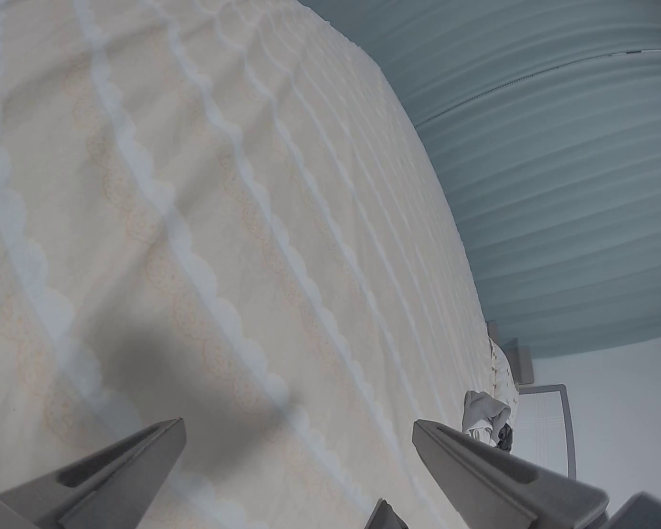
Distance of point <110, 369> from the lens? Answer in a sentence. The estimated depth of point <110, 369> from the camera is 76 mm.
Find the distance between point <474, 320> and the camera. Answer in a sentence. The distance between the lens and point <474, 320> is 925 mm.
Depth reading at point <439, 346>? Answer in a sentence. Measured from the camera, point <439, 346> is 444 mm away.
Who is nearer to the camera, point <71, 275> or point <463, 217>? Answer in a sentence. Of point <71, 275> and point <463, 217>, the camera is closer to point <71, 275>.
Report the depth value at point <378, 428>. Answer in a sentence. Along the camera's viewing axis, point <378, 428> is 221 mm out.
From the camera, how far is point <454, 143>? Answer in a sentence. Point <454, 143> has a depth from the camera of 1280 mm.
